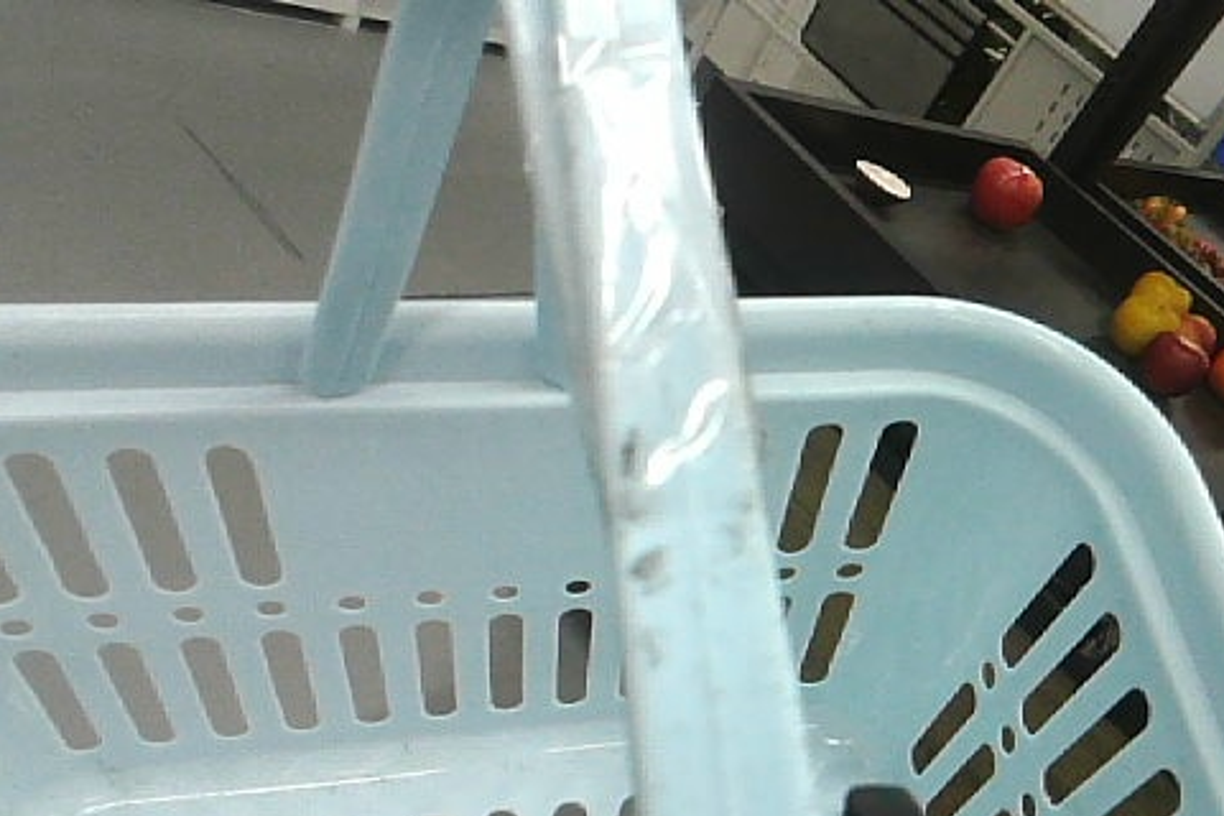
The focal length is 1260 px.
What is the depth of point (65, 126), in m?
2.015
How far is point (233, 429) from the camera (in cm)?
23.0
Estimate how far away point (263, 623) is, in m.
0.281
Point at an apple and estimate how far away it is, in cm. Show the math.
Position in the image: (1008, 192)
Edges: (974, 179), (1035, 210)
Size in the image = √((1035 − 974)² + (210 − 179)²) = 68 px
Actual size ≈ 9.1 cm
Distance = focal length × actual size ÷ size in the image = 1260 × 9.1 ÷ 68 = 168.6 cm
